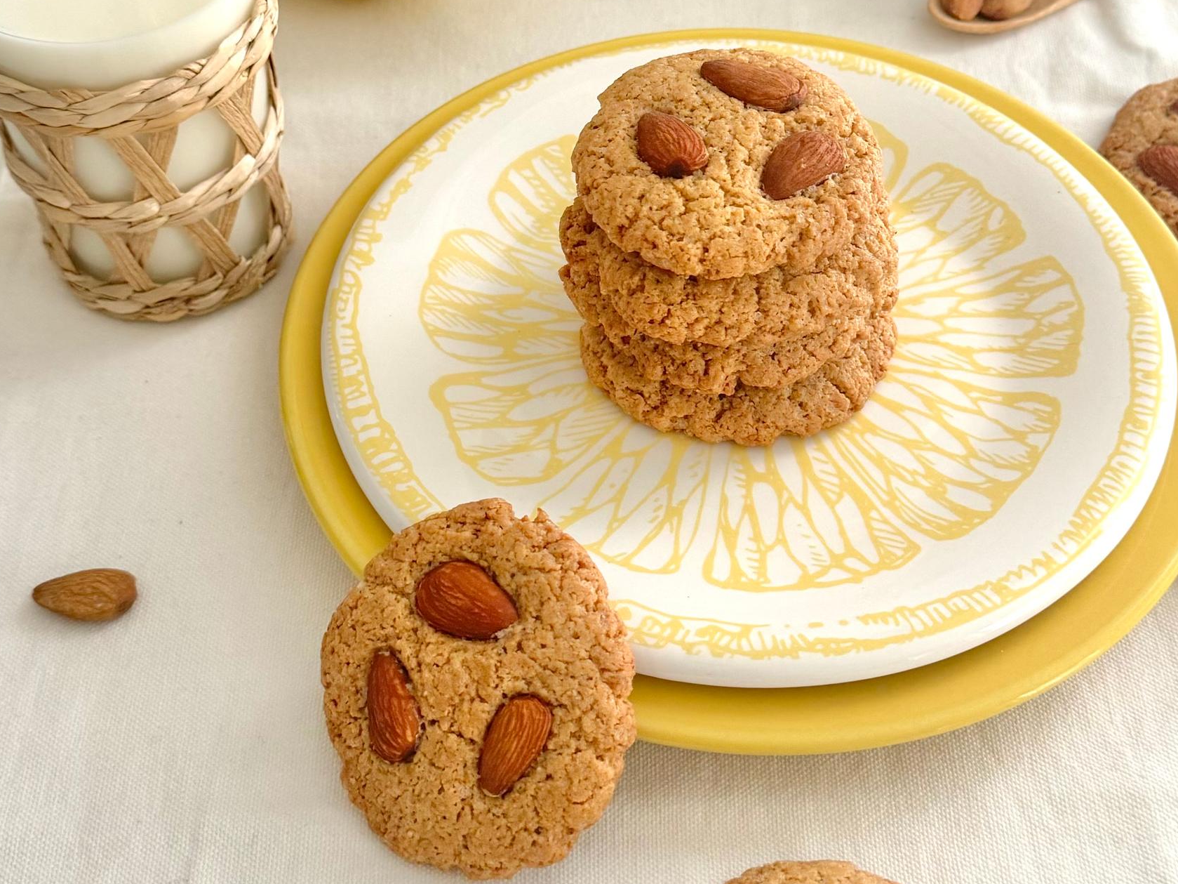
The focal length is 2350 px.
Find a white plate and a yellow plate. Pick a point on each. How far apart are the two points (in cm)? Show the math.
White plate: at (791, 515), depth: about 52.1 cm
Yellow plate: at (842, 700), depth: about 49.0 cm
Offset across the image: about 3.7 cm
Depth offset = 52.1 - 49.0 = 3.1 cm
Straight-line distance = sqrt(offset across the image^2 + depth offset^2) = sqrt(3.7^2 + 3.1^2) = 4.8 cm
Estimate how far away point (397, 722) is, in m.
0.47
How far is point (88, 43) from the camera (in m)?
0.52
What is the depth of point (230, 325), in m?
0.58
